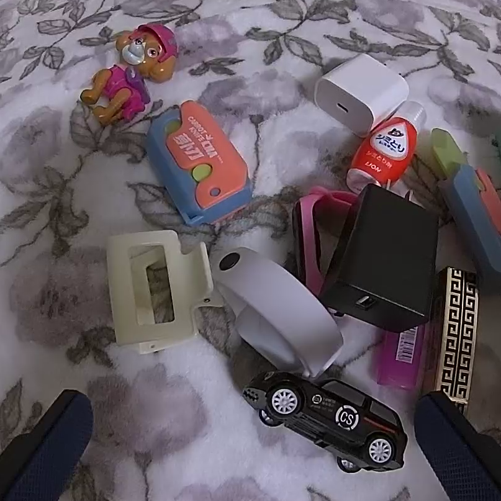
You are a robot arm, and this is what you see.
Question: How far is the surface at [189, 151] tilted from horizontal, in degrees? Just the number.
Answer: 7

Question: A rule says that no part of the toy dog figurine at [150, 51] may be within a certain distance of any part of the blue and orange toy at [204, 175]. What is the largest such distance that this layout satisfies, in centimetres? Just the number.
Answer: 2.3

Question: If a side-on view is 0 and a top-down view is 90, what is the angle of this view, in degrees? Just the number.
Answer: 69

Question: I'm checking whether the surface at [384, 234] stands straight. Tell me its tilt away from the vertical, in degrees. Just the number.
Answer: 79

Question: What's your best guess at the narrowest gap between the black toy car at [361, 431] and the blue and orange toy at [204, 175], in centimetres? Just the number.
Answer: 7.8

